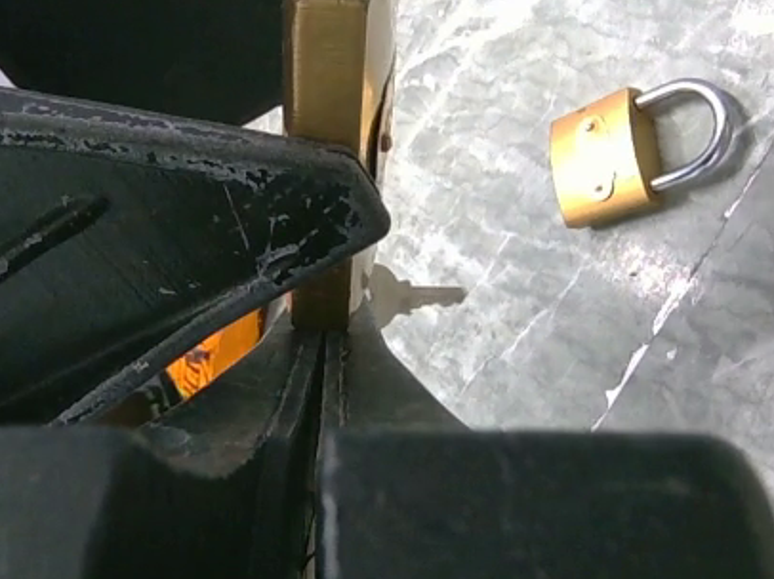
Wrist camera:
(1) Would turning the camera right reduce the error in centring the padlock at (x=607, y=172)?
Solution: yes
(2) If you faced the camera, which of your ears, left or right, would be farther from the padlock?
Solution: right
